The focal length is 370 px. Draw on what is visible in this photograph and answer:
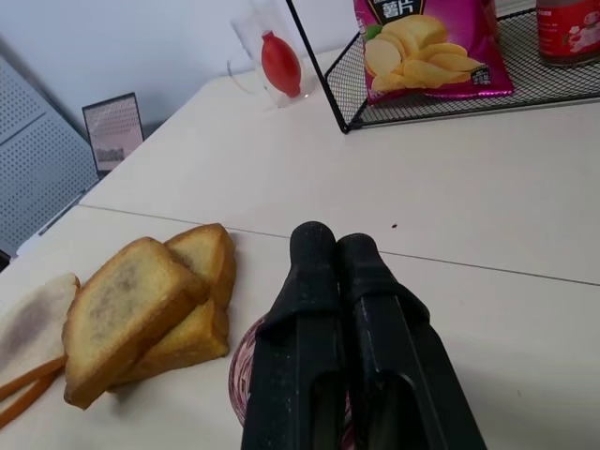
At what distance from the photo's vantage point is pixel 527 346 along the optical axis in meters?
0.176

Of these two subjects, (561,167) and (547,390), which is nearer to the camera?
(547,390)

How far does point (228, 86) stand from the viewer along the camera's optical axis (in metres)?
0.702

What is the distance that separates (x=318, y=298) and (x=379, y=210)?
227mm

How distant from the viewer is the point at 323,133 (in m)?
0.410

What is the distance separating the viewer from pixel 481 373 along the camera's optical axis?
176 millimetres

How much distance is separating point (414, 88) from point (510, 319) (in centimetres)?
23.5

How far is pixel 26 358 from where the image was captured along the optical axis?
12.27 inches

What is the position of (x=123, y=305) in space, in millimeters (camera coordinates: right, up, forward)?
(-131, -61, 281)

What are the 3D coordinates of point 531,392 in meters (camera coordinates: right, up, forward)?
(0.105, -0.074, 0.163)

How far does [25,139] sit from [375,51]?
1369 millimetres

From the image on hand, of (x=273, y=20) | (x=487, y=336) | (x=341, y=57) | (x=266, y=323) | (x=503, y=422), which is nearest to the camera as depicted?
(x=266, y=323)

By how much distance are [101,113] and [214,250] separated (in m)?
0.917

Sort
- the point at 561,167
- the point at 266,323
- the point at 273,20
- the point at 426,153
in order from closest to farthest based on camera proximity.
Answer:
the point at 266,323
the point at 561,167
the point at 426,153
the point at 273,20

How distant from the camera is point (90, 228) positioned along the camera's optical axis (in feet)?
1.709

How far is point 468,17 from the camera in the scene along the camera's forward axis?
279mm

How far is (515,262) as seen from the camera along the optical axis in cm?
20.7

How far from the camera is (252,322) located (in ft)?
0.858

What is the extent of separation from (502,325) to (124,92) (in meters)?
1.105

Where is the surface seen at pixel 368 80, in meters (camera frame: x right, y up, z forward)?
(0.072, 0.143, 0.362)

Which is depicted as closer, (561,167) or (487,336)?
(487,336)

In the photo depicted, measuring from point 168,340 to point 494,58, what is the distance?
33.5cm

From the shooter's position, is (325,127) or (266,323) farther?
(325,127)
